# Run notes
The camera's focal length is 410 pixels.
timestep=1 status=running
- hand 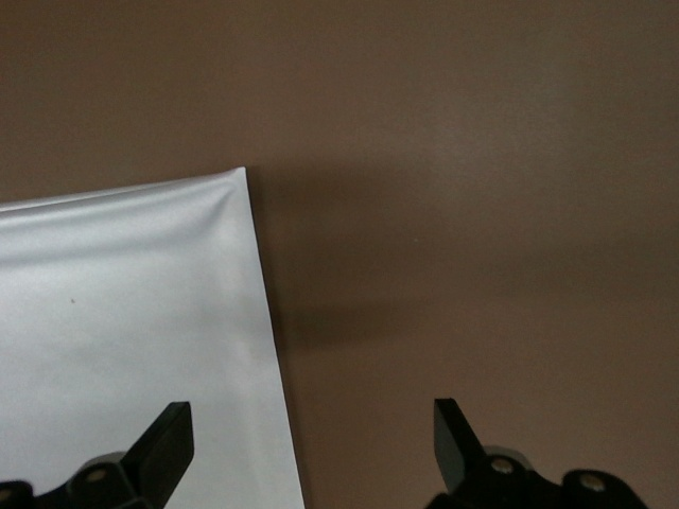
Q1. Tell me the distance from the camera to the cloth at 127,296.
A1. 12.0 inches.

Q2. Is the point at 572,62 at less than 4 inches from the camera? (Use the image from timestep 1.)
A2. No.

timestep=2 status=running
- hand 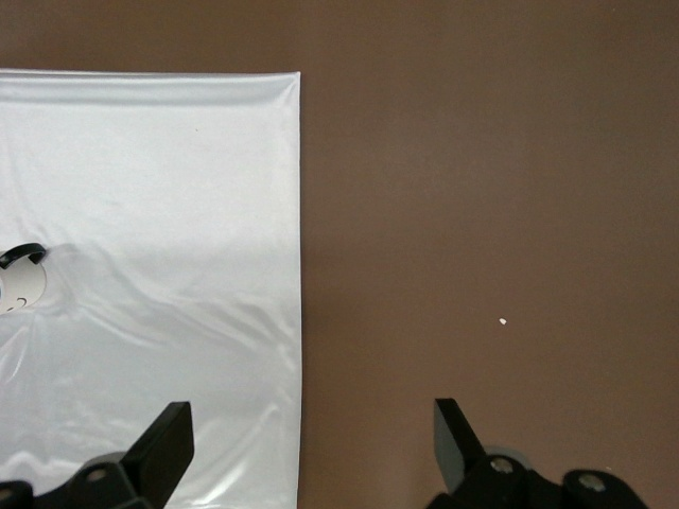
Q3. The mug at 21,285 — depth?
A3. 23.0 inches.

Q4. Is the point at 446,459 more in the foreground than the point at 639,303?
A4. Yes.

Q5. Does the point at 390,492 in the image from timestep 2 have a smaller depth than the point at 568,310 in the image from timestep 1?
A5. No.

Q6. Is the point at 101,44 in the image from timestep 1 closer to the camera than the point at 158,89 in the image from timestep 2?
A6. Yes.

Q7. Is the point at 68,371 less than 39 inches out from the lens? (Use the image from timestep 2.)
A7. Yes.

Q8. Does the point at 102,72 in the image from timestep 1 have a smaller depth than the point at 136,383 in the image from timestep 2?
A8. Yes.

